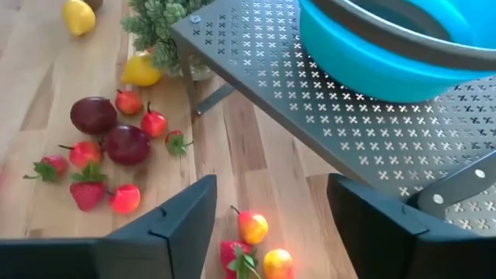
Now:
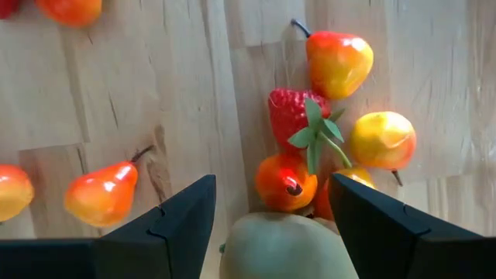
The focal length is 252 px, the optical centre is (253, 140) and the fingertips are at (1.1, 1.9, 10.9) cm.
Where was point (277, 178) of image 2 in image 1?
out of view
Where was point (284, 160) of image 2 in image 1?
[227, 277]
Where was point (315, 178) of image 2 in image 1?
out of view
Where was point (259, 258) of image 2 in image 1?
out of view
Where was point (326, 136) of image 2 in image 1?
[247, 264]
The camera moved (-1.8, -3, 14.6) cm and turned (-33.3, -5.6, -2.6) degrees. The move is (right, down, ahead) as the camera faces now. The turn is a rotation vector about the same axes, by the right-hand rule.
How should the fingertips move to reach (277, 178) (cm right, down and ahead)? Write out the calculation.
Same point in image 1: out of view, so can't triangulate
Estimated depth ≈ 12.2 cm
Right of the camera = (x - centre x) * depth / focal length = (277 - 253) * 12.2 / 252 = 1.2 cm
Down from the camera = (y - centre y) * depth / focal length = (178 - 140) * 12.2 / 252 = 1.8 cm
Offset = (right, down, depth) - fingertips = (1.2, 1.8, 12.2) - (1.1, 1.9, 10.9) = (0.1, -0.1, 1.3) cm
Between the fingers? maybe
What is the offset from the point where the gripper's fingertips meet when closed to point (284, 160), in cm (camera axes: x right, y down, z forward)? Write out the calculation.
Same point in image 1: (227, 277)
Lens distortion: too large to triangulate
Estimated depth ≈ 12.7 cm
Right of the camera = (x - centre x) * depth / focal length = (284 - 253) * 12.7 / 252 = 1.6 cm
Down from the camera = (y - centre y) * depth / focal length = (160 - 140) * 12.7 / 252 = 1.0 cm
Offset = (right, down, depth) - fingertips = (1.6, 1.0, 12.7) - (1.1, 1.9, 10.9) = (0.5, -0.9, 1.8) cm
Between the fingers? no
